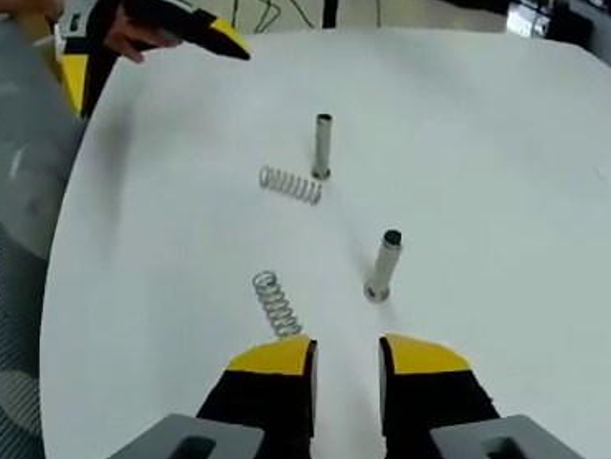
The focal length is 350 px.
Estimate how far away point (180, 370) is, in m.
0.166
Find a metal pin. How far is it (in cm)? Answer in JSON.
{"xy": [390, 251], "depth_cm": 18.1}
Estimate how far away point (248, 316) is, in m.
0.198
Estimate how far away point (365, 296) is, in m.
0.216
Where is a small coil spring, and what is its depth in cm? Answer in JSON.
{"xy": [294, 185], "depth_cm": 27.9}
